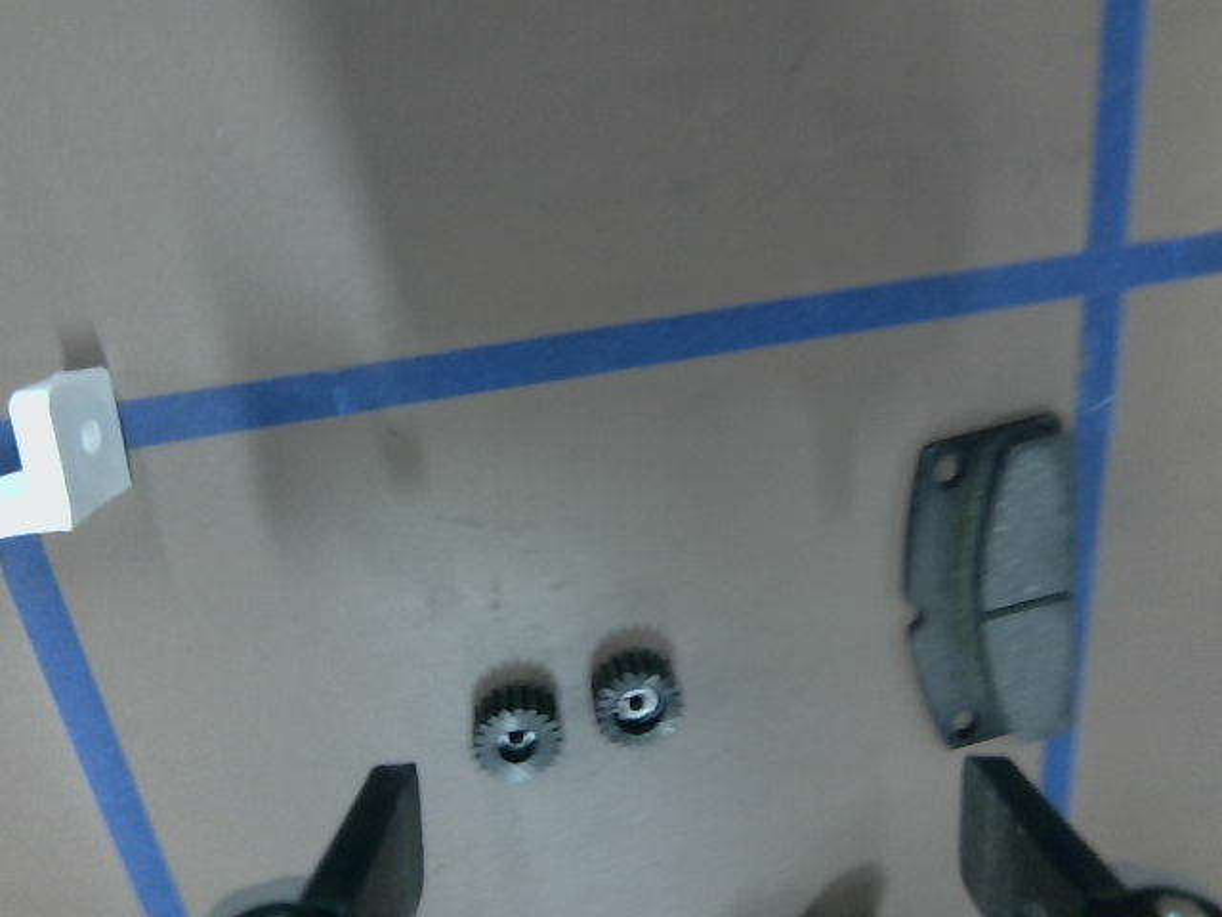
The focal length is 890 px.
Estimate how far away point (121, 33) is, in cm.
15.6
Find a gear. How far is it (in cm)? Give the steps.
Position in the image: (638, 698)
Opposite edges: (621, 654), (650, 740)
Apparent size = sqrt((650 - 621)^2 + (740 - 654)^2) = 91 px
Real size ≈ 2.2 cm
Distance from the camera = focal length * real size / apparent size = 890 * 2.2 / 91 = 21.5 cm
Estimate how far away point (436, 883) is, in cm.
23.3
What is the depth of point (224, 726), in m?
0.207
